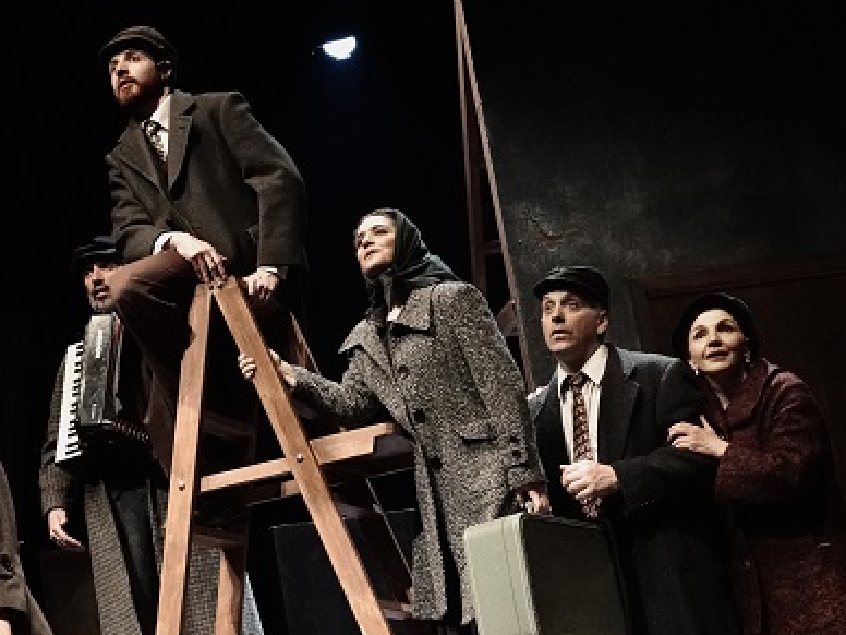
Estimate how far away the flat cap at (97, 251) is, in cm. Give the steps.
Endpoints: (73, 260), (119, 252)
Real span: about 14.8 cm
Apparent span = sqrt((119 - 73)^2 + (260 - 252)^2) = 47 px
Focal length: about 2120 px
Depth = focal length * real span / apparent span = 2120 * 14.8 / 47 = 667.6 cm
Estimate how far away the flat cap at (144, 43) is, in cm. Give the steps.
Endpoints: (100, 50), (176, 52)
Real span: about 21.2 cm
Apparent span = sqrt((176 - 100)^2 + (52 - 50)^2) = 76 px
Depth = focal length * real span / apparent span = 2120 * 21.2 / 76 = 591.4 cm
